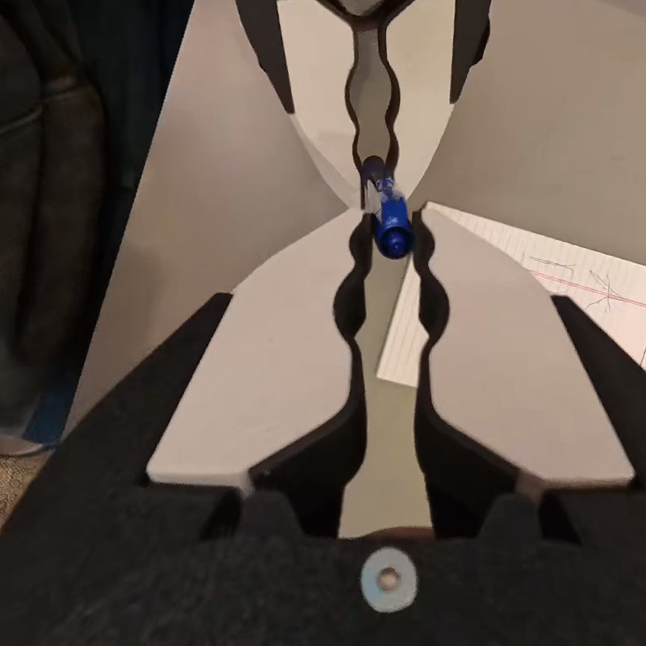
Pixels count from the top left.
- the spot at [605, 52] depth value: 27.7cm
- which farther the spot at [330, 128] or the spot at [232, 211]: the spot at [232, 211]
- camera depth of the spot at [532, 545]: 5.4cm
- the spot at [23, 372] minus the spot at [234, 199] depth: 11.6cm
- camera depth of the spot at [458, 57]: 16.5cm
